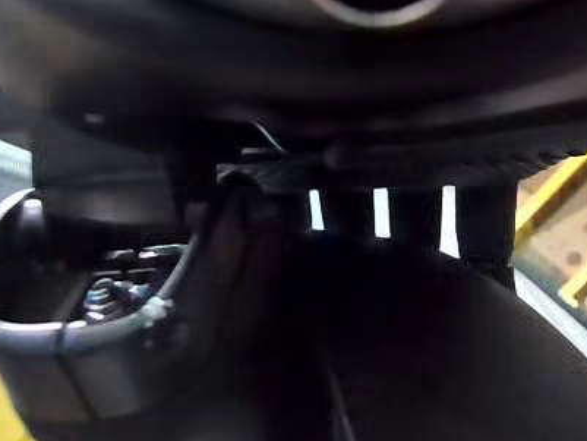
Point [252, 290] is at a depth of 62 mm.
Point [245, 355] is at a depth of 61 mm.
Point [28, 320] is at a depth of 59 mm.
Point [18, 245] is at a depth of 67 mm.
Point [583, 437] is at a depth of 50 mm.
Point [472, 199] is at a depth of 110 mm.
